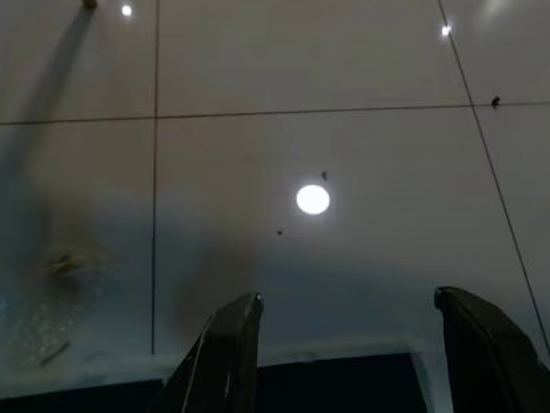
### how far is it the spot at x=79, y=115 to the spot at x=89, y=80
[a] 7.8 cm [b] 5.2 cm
a

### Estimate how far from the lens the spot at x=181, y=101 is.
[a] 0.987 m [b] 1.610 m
a

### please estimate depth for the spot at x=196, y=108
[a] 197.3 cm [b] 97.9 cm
b

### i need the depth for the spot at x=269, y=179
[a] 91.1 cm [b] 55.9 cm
a

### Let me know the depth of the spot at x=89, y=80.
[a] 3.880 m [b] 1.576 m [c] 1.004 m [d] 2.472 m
c

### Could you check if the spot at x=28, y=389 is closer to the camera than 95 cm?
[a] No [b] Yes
b

